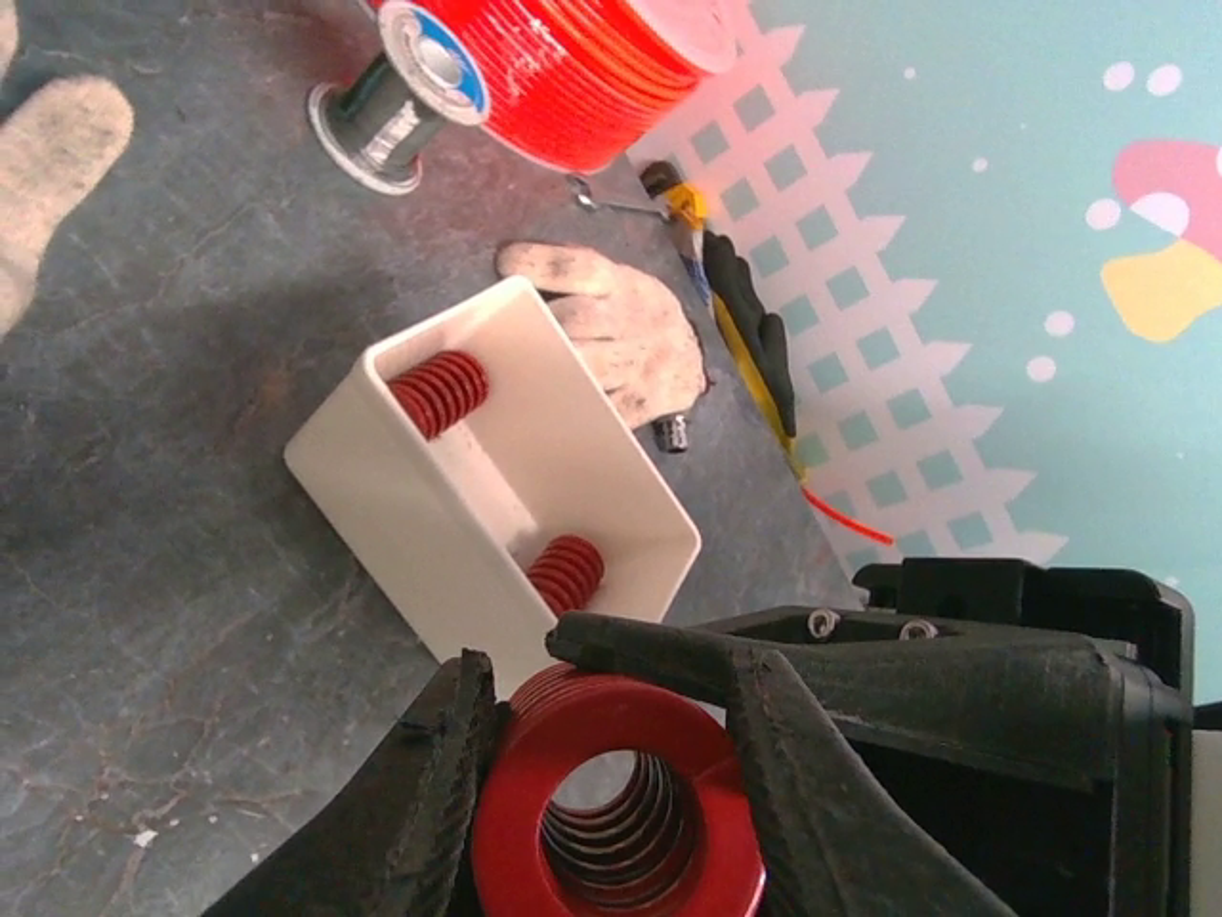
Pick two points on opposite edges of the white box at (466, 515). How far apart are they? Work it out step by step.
Real size ≈ 12.3 cm
Opposite edges: (375, 577), (616, 415)
Size in pixels = sqrt((616 - 375)^2 + (577 - 415)^2) = 290 px
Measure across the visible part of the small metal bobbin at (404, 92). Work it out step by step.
Real size ≈ 8.4 cm
Opposite edges: (335, 161), (457, 40)
Size in pixels = sqrt((457 - 335)^2 + (161 - 40)^2) = 172 px
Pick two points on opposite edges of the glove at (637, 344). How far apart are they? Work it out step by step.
Real size ≈ 13.3 cm
Opposite edges: (555, 247), (690, 406)
Size in pixels = sqrt((690 - 555)^2 + (406 - 247)^2) = 209 px
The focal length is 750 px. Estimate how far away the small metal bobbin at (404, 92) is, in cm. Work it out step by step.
Depth = focal length * real size / size in pixels = 750 * 8.4 / 172 = 36.6 cm
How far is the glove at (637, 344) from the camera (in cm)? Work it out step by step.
Depth = focal length * real size / size in pixels = 750 * 13.3 / 209 = 47.7 cm
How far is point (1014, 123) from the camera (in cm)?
56.4
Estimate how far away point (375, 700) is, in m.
0.268
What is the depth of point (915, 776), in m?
0.115
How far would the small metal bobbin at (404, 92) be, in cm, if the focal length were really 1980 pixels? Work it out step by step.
Depth = focal length * real size / size in pixels = 1980 * 8.4 / 172 = 96.7 cm
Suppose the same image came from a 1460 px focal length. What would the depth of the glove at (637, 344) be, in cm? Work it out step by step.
Depth = focal length * real size / size in pixels = 1460 * 13.3 / 209 = 92.9 cm
